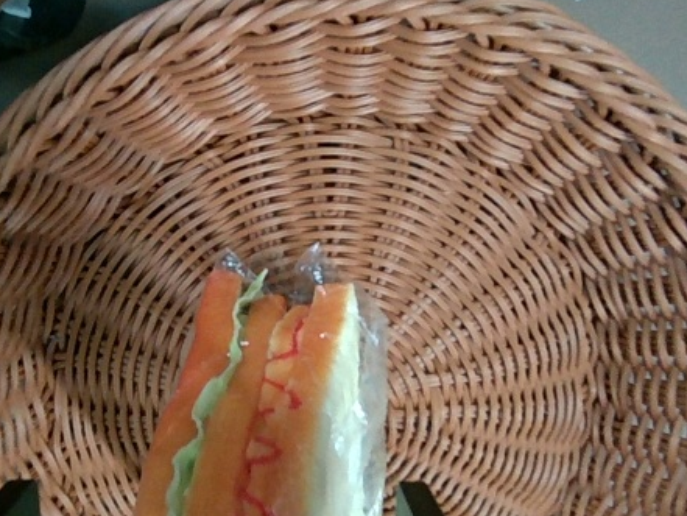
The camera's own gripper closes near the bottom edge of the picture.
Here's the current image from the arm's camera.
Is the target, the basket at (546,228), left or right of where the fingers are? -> right
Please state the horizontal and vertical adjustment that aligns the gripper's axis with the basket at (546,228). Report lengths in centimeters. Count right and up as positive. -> [11.7, 6.8]
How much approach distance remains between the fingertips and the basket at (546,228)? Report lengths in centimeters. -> 7.4
